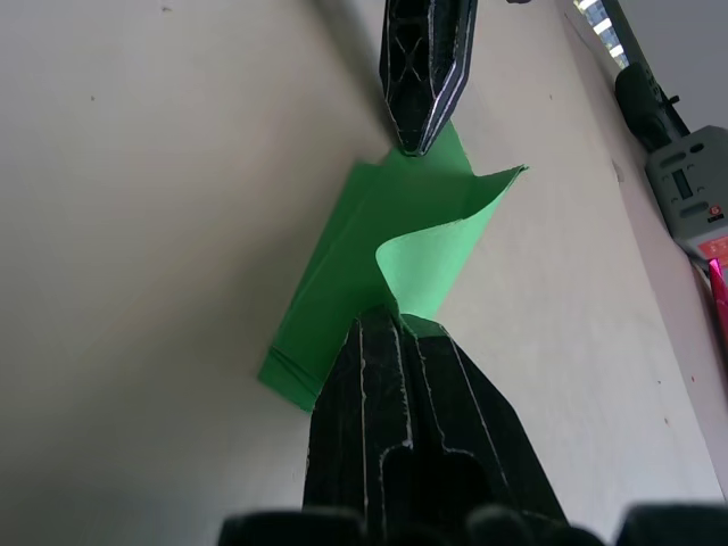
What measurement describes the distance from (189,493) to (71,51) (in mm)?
86

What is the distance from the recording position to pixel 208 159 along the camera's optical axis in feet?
0.328

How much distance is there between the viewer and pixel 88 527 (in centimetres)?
6.3

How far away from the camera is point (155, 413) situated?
74mm

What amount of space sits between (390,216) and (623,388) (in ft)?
0.490

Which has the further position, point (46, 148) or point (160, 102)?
point (160, 102)

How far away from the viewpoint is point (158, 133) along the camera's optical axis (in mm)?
93

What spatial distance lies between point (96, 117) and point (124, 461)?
0.206 ft

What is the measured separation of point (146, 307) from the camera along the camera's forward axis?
0.261 feet

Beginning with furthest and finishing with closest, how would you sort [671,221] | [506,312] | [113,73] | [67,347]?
[671,221], [506,312], [113,73], [67,347]

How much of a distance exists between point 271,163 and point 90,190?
4.4 centimetres

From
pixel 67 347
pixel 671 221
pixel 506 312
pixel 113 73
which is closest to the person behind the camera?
pixel 67 347

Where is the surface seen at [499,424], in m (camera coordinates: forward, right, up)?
(0.063, 0.019, -0.022)

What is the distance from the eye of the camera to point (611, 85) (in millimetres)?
480

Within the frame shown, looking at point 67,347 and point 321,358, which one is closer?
point 67,347

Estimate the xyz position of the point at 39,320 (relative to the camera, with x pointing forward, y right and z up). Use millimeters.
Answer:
(67, -50, -8)

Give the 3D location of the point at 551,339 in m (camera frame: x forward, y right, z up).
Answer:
(0.173, 0.073, -0.027)

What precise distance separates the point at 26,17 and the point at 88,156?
2.9 cm

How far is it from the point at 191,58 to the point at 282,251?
0.052 meters

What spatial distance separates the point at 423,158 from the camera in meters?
0.156

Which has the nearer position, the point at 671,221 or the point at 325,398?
the point at 325,398

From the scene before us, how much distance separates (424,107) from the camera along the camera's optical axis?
143 millimetres

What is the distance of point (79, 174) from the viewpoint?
0.079 metres
